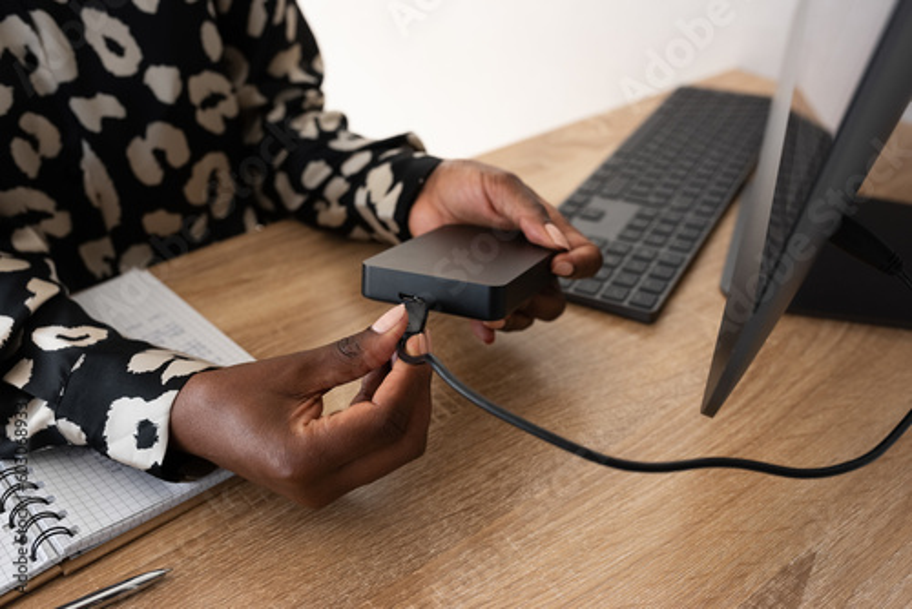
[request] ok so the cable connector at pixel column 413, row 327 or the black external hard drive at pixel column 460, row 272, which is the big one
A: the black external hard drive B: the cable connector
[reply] A
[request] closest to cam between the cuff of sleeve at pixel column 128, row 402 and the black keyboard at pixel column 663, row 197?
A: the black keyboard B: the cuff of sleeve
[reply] B
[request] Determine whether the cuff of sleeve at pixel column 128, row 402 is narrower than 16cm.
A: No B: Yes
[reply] B
